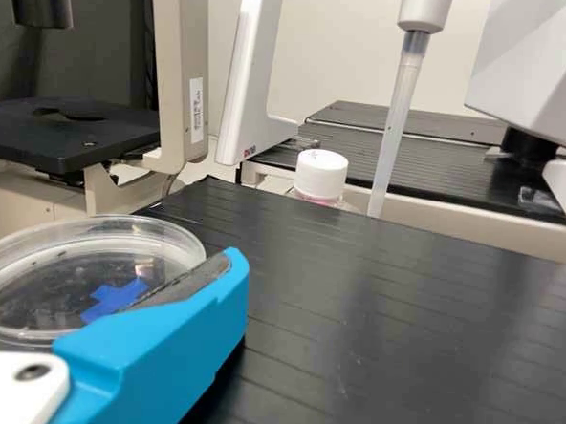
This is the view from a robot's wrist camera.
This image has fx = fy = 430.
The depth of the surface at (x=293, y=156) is 43.0 centimeters.
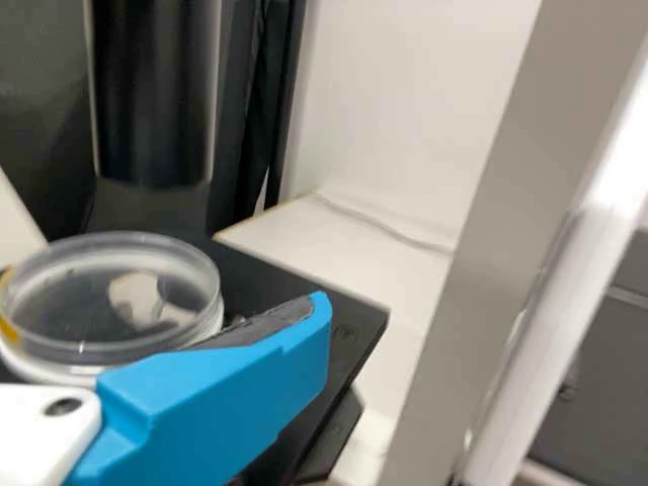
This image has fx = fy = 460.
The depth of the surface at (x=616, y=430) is 26.0 centimeters.
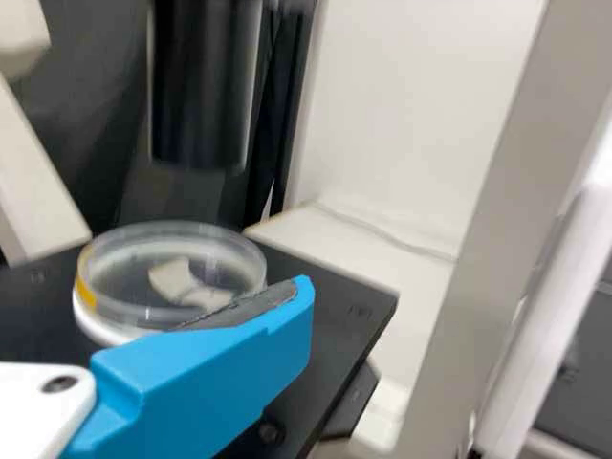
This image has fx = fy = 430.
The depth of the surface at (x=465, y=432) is 17.4 centimeters.
